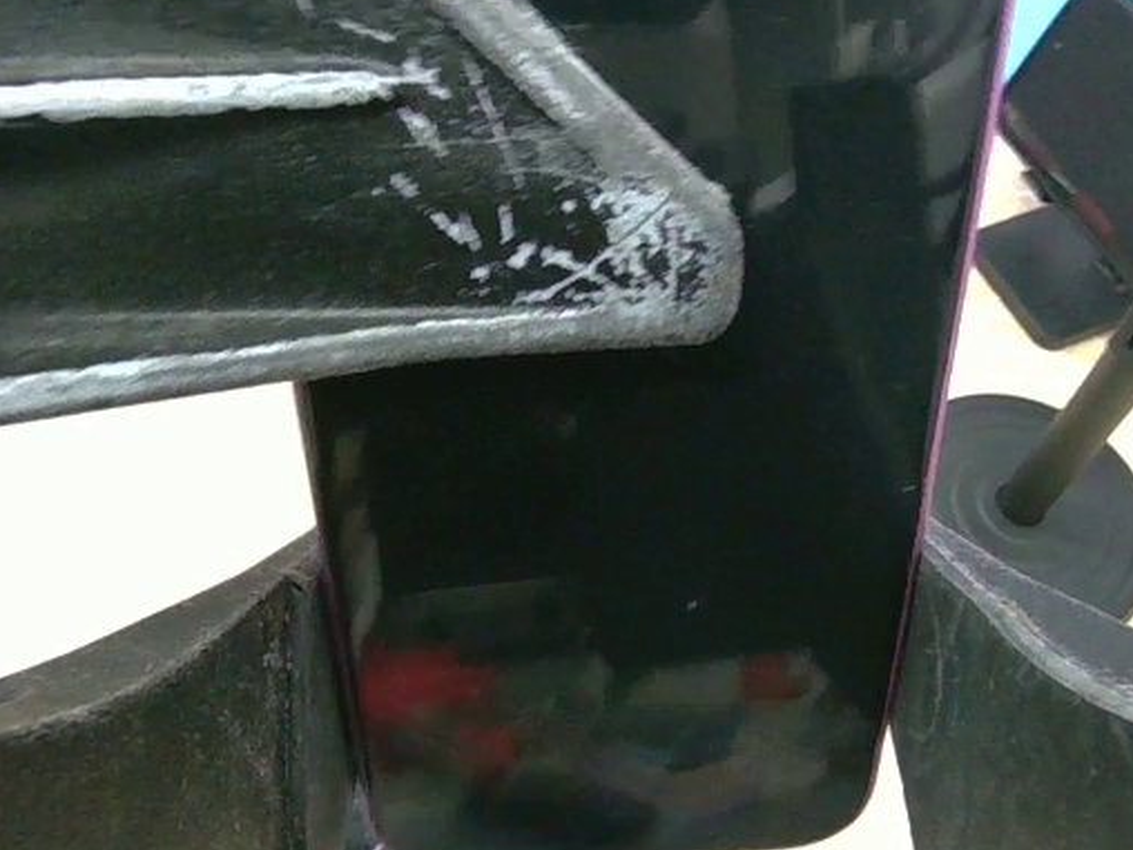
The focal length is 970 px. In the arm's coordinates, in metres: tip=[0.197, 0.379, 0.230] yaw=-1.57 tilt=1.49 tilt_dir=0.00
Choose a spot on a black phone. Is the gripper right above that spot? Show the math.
Black phone: pixel (623, 520)
Where the gripper would land: (627, 518)
Error right in the image ~ 0.001 m
Error up in the image ~ -0.023 m
Image right, in the arm's axes = (cos(yaw), sin(yaw)) = (cos(-1.57), sin(-1.57)) = (0.001, -1.000)
Image up, in the arm's axes = (-sin(yaw), cos(yaw)) = (1.000, 0.001)
Move = error right * image right + error up * image up = 0.001 * (0.001, -1.000) + (-0.023) * (1.000, 0.001) = (-0.023, -0.001) m
Goal = tip + move = (0.197, 0.379) + (-0.023, -0.001) = (0.174, 0.378) m
Distance to move = sqrt((-0.023)**2 + (-0.001)**2) = 0.023 m
Lined up (within 0.02 m)? 0.023 >= 0.02, so no
